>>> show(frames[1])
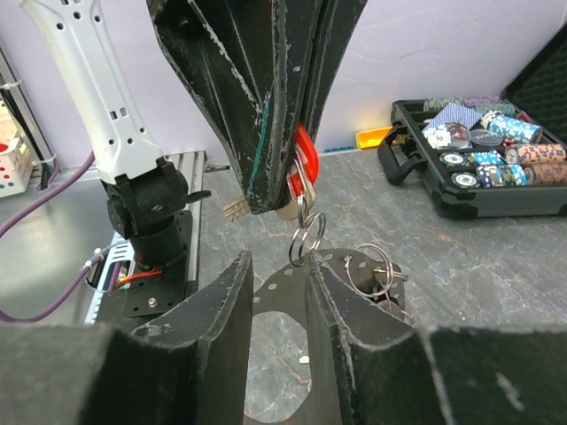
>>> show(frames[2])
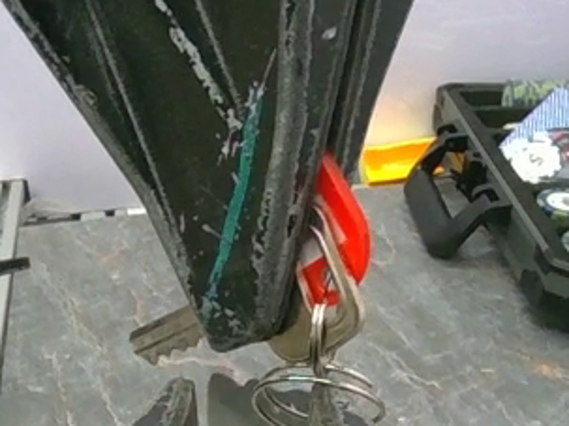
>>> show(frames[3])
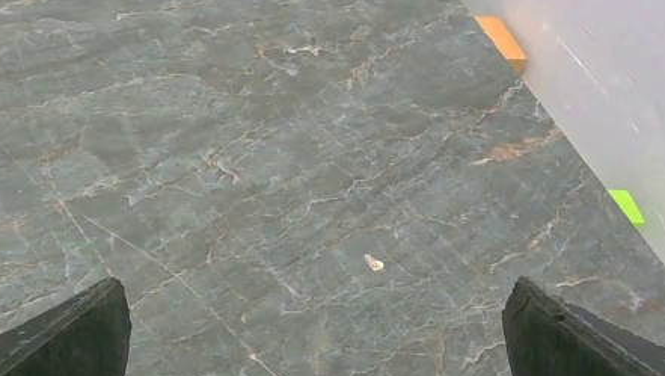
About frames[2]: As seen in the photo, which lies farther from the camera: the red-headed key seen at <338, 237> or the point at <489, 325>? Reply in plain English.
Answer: Of the red-headed key seen at <338, 237> and the point at <489, 325>, the one farther from the camera is the point at <489, 325>.
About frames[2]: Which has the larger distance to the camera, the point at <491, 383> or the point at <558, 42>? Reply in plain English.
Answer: Between the point at <491, 383> and the point at <558, 42>, the greater distance from the camera belongs to the point at <558, 42>.
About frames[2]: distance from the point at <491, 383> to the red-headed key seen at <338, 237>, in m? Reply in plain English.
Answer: Between the point at <491, 383> and the red-headed key seen at <338, 237>, the distance is 0.392 m.
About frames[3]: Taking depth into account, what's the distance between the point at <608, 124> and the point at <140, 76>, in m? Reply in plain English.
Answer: Taking depth into account, the point at <608, 124> and the point at <140, 76> are 0.280 m apart.
